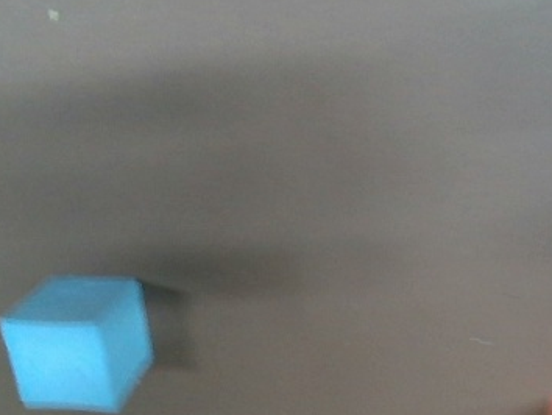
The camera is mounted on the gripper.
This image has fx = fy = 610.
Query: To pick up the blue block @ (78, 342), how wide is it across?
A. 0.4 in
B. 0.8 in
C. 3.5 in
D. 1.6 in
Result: C. 3.5 in
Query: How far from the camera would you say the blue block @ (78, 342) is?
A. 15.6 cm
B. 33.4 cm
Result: B. 33.4 cm
